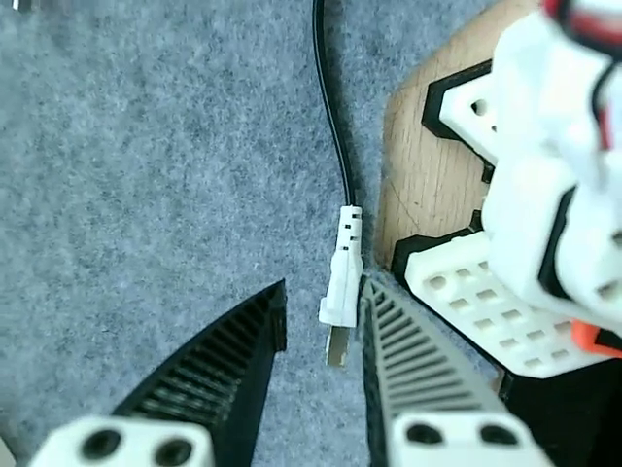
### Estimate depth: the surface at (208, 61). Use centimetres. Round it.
The depth is 14 cm.

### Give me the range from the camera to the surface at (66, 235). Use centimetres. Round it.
Roughly 16 cm from the viewpoint.

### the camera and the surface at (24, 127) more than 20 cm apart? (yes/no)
No

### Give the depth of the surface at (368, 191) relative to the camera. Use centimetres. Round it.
15 cm.

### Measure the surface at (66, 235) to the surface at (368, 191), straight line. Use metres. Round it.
The distance is about 0.11 m.

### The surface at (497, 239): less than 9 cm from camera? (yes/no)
No

